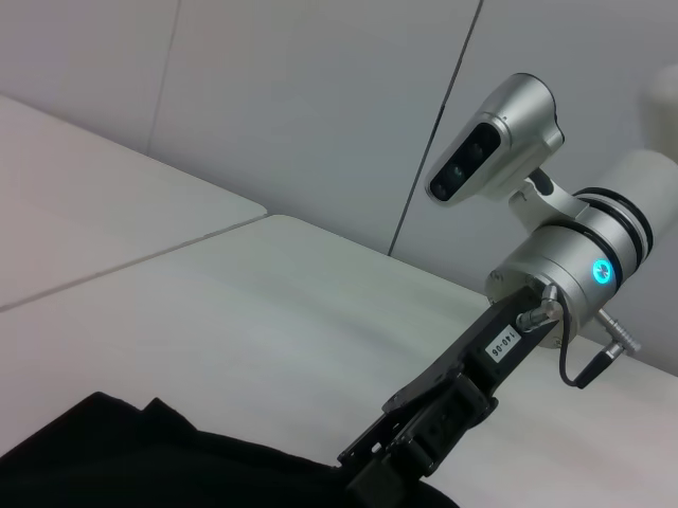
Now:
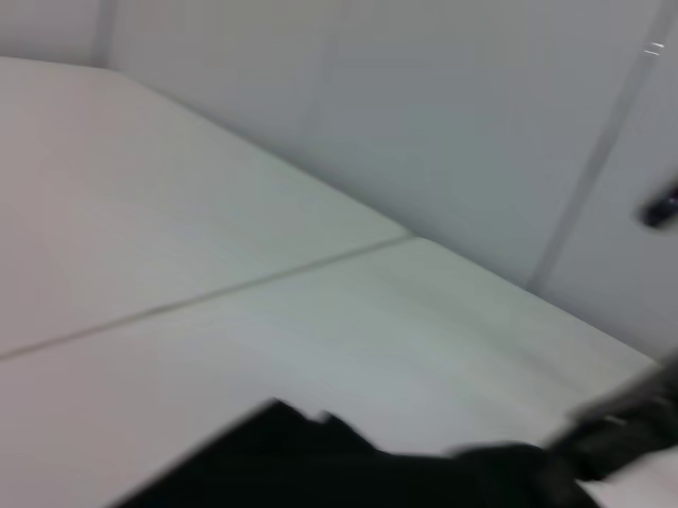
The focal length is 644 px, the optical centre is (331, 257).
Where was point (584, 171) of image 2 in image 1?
[409, 130]
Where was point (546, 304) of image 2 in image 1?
[391, 260]
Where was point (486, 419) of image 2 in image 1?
[331, 375]
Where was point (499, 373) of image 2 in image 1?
[345, 330]
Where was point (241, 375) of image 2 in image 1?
[64, 371]
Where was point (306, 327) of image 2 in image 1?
[141, 313]
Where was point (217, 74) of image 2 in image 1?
[31, 64]
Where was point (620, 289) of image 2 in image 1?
[455, 237]
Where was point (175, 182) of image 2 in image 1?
out of view
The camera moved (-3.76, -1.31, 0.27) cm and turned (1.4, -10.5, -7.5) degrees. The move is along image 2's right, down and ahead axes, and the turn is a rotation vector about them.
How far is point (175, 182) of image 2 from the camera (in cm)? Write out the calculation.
Match in image 1: out of view, so can't triangulate
Estimated depth ≈ 67.5 cm
